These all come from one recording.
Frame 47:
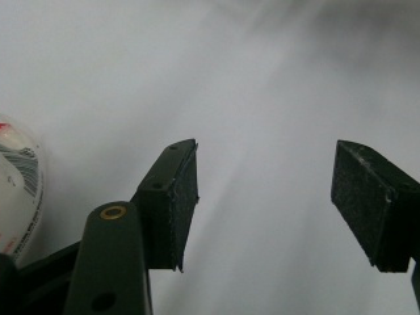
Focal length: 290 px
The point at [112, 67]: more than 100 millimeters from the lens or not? yes
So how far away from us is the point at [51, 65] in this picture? ~200 millimeters
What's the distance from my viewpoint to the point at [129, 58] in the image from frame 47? ~209 millimeters
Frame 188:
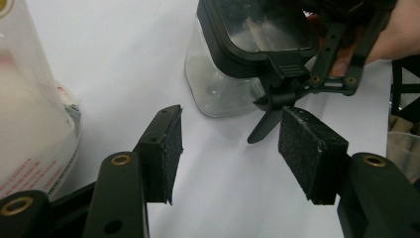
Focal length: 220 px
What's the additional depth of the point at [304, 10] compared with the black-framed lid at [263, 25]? ~30 millimeters
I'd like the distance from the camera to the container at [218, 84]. ~170 millimeters
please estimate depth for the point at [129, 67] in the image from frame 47 ~206 millimeters
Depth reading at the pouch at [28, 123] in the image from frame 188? ~90 millimeters
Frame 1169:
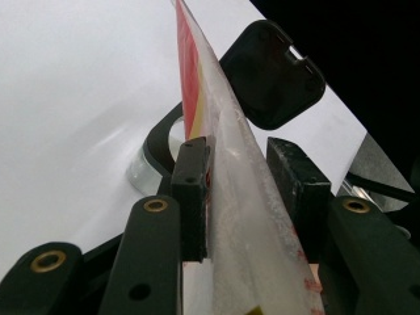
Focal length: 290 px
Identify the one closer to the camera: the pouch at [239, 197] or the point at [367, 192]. the pouch at [239, 197]
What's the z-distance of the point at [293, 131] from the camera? ~390 millimeters
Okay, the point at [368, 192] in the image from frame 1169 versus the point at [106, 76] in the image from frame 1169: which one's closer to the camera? the point at [106, 76] in the image from frame 1169
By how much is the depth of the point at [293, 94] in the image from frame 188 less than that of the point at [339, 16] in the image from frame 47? 106 millimeters
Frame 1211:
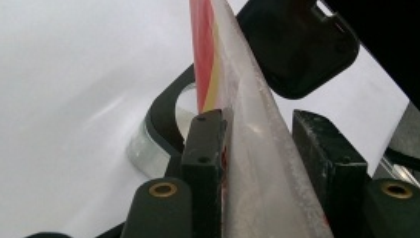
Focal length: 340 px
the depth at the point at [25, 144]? ~251 millimeters
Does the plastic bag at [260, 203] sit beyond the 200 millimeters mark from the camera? no
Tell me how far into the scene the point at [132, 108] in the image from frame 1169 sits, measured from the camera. ~301 millimeters
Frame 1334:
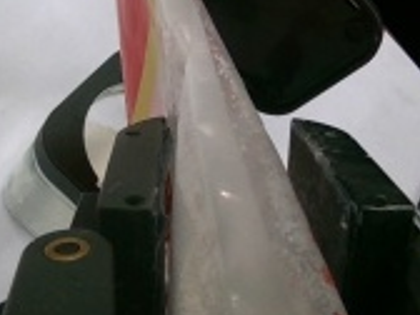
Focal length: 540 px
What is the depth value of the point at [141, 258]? ~80 millimeters
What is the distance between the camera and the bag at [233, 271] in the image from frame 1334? ~78 millimeters
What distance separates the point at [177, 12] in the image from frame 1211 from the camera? ~349 millimeters
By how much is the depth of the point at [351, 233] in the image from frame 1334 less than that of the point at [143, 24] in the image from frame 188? 147 millimeters
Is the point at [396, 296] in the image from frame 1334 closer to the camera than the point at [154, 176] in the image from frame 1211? yes
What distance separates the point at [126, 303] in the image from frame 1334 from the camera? ~82 millimeters
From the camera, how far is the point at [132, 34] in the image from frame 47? ~217 millimeters
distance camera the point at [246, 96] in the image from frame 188 ~188 millimeters
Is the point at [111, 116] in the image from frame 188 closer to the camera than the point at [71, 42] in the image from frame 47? yes
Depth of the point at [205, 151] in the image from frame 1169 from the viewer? ~101 millimeters
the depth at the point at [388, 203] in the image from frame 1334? ~82 millimeters
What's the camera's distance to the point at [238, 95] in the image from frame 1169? ~233 millimeters
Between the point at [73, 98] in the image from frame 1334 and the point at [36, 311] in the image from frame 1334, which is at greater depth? the point at [73, 98] in the image from frame 1334
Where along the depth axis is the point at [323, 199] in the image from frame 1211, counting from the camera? ~81 millimeters
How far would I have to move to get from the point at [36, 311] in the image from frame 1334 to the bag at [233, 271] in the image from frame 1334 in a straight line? ~29 millimeters
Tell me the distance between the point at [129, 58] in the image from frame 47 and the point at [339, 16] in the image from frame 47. ~191 millimeters
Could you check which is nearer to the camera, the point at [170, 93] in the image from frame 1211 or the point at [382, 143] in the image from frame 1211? the point at [170, 93] in the image from frame 1211
